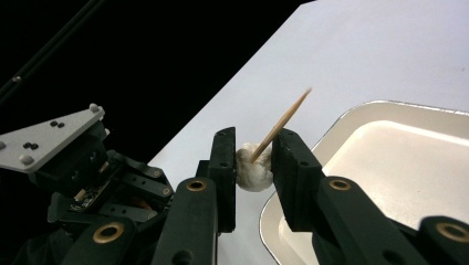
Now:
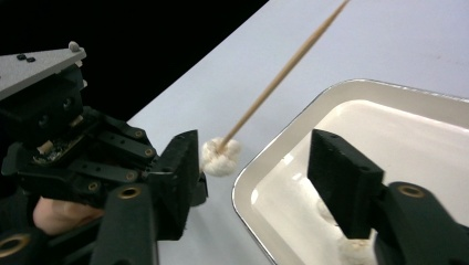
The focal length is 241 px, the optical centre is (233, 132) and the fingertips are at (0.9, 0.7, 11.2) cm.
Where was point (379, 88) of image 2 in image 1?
[401, 109]
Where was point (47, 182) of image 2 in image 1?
[82, 226]
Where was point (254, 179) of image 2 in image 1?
[280, 209]
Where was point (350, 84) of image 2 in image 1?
[368, 106]
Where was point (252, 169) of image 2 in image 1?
[277, 199]
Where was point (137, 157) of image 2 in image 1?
[157, 196]
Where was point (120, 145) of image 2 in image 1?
[141, 186]
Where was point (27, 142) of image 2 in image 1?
[64, 193]
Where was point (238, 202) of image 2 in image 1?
[265, 233]
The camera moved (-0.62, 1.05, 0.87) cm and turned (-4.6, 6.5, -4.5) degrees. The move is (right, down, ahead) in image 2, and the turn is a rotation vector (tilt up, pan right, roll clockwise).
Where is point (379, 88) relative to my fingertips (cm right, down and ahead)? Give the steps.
Match in image 1: (401, 109)
Lens distortion: small
With the camera's turn undone = (401, 109) rotated by (4.6, -6.5, 4.5) degrees = (366, 103)
Parallax in y = 103 − 88 = 15 px
Pixels from centre = 103 − 132 = -29 px
Depth = (focal length × move down − pixels from centre × move ahead) ÷ parallax = (241 × 1.05 − (-29) × 0.87) ÷ 15 = (253.05 − (-25.23)) ÷ 15 = 278.28 ÷ 15 = 18.6 cm
Right of the camera = (x − centre x) × depth ÷ focal length = (379 − 233) × 18.6 ÷ 241 = 11.3 cm
Down from the camera = (y − centre y) × depth ÷ focal length = (88 − 132) × 18.6 ÷ 241 = -3.4 cm
Offset = (right, down, depth) − fingertips = (11.3, -3.4, 18.6) − (0.9, 0.7, 11.2) = (10.4, -4.1, 7.4) cm
Between the fingers? no
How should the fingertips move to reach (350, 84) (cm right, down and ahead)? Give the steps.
Match in image 1: (368, 106)
Lens distortion: small, but the point shifts too little to triangulate reliably
Estimated depth ≈ 20.7 cm
Right of the camera = (x − centre x) × depth ÷ focal length = (350 − 233) × 20.7 ÷ 241 = 10.0 cm
Down from the camera = (y − centre y) × depth ÷ focal length = (84 − 132) × 20.7 ÷ 241 = -4.1 cm
Offset = (right, down, depth) − fingertips = (10.0, -4.1, 20.7) − (0.9, 0.7, 11.2) = (9.1, -4.8, 9.5) cm
Between the fingers? no
